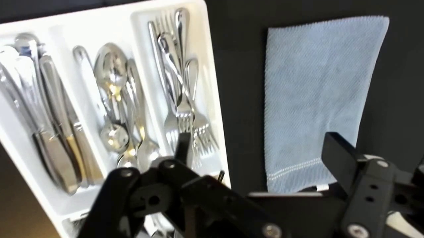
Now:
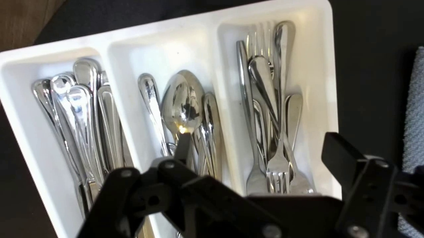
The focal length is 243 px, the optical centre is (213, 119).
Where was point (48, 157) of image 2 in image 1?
[1, 114]
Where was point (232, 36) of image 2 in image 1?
[144, 17]
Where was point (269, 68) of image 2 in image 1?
[173, 42]
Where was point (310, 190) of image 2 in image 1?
[207, 125]
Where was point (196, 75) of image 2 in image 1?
[119, 47]
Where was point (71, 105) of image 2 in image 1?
[17, 72]
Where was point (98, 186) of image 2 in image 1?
[49, 135]
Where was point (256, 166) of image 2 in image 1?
[170, 111]
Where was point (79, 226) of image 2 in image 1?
[36, 166]
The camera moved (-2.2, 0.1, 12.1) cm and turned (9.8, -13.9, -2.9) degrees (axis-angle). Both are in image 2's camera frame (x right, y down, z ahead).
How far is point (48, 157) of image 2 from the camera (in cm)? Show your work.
Match in image 1: (1, 114)
Lens distortion: small
With the camera's turn undone = (1, 114) rotated by (-9.8, 13.9, 2.9) degrees = (87, 146)
Parallax in x = 87 − 48 = 39 px
Pixels from centre = 87 − 213 = -126 px
Depth = (focal length × move right − pixels from centre × move ahead) ÷ parallax = (243 × (-2.2) − (-126) × 12.1) ÷ 39 = (-534.6 − (-1524.6)) ÷ 39 = 990 ÷ 39 = 25.4 cm
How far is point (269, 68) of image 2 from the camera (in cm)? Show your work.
Match in image 1: (173, 42)
Lens distortion: small
With the camera's turn undone = (173, 42) rotated by (-9.8, 13.9, 2.9) degrees = (236, 86)
Parallax in x = 236 − 269 = -33 px
Pixels from centre = 236 − 213 = 23 px
Depth = (focal length × move right − pixels from centre × move ahead) ÷ parallax = (243 × (-2.2) − 23 × 12.1) ÷ (-33) = (-534.6 − 278.3) ÷ (-33) = -812.9 ÷ (-33) = 24.6 cm
